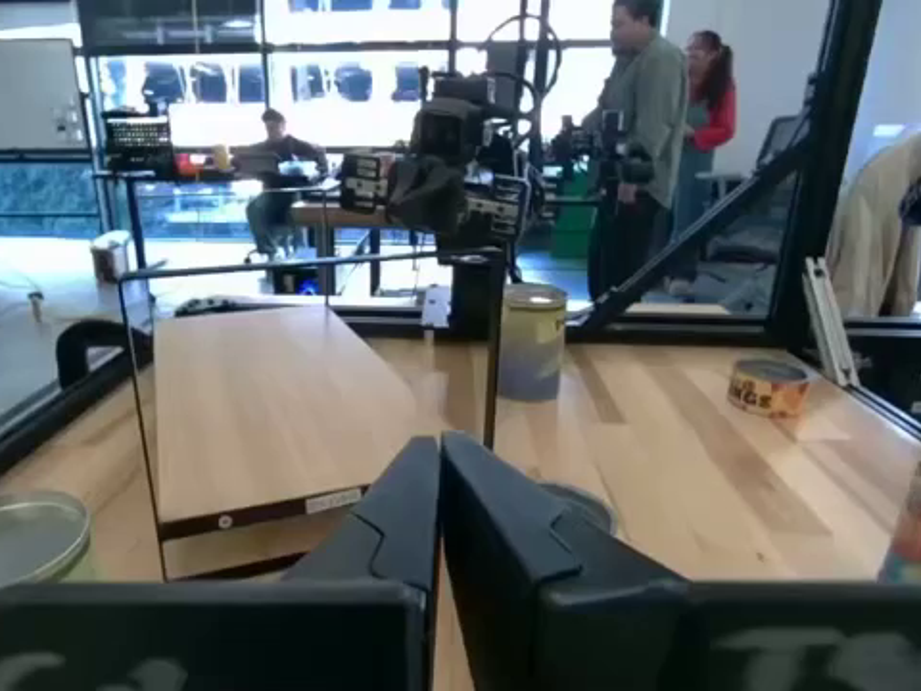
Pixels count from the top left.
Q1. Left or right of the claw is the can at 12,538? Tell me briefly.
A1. Going by the photo, left.

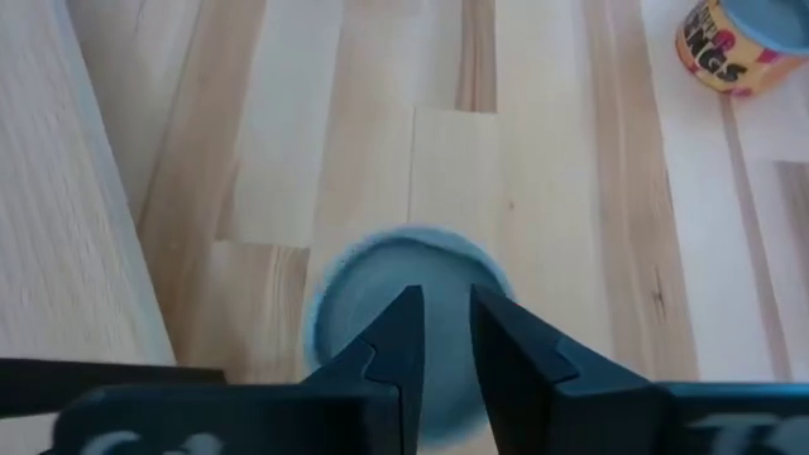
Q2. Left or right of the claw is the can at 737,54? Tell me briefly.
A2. Going by the photo, right.

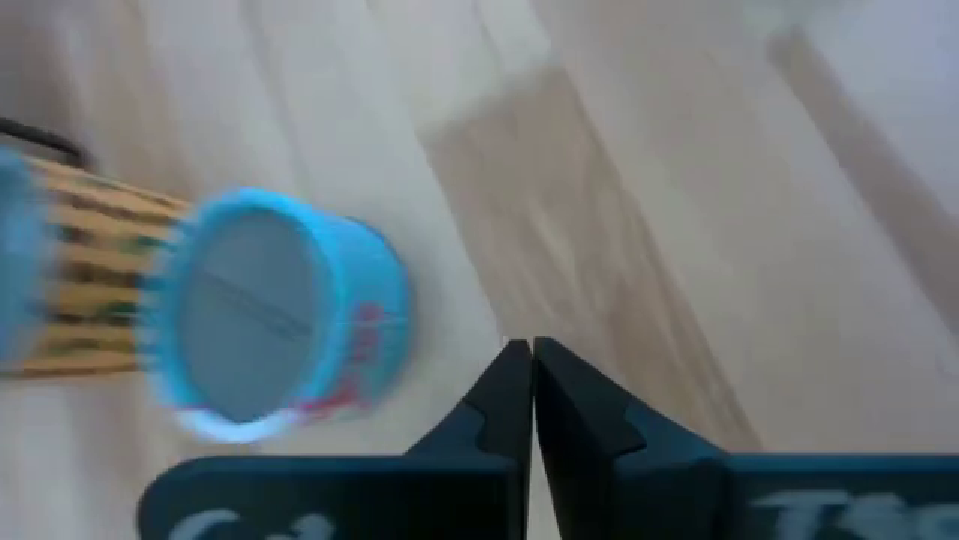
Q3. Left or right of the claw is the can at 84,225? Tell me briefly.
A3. Going by the photo, left.

